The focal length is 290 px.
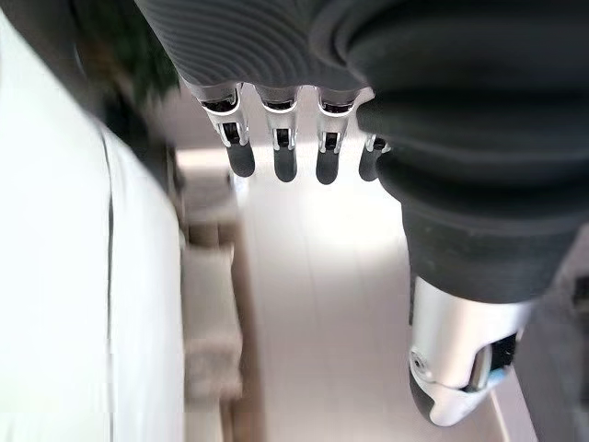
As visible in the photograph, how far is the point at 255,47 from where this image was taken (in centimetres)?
7.5

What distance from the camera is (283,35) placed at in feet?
0.229

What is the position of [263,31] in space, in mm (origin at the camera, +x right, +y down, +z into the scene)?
(-9, -51, 71)

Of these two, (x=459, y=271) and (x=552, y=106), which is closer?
(x=552, y=106)

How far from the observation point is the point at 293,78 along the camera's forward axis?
85 mm

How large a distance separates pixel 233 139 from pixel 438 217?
0.394ft

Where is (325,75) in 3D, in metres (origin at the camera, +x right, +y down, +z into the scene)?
(0.007, -0.046, 0.081)

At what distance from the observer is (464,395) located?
85 mm

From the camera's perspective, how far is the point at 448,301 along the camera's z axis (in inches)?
2.94

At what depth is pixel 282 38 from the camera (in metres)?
0.071

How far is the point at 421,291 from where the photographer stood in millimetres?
81

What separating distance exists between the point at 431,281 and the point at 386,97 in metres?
0.047

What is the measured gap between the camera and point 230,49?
78 millimetres

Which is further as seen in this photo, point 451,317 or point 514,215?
point 451,317

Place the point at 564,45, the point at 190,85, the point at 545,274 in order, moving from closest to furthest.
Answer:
the point at 564,45
the point at 545,274
the point at 190,85

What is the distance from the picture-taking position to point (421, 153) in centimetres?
6.2

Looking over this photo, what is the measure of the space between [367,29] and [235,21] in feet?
0.114

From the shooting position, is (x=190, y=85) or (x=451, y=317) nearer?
(x=451, y=317)

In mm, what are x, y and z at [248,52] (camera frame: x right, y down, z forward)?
(-14, -50, 77)

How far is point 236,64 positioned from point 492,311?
3.71 inches

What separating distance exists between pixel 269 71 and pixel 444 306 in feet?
0.265

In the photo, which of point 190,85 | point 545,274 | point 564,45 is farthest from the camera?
point 190,85
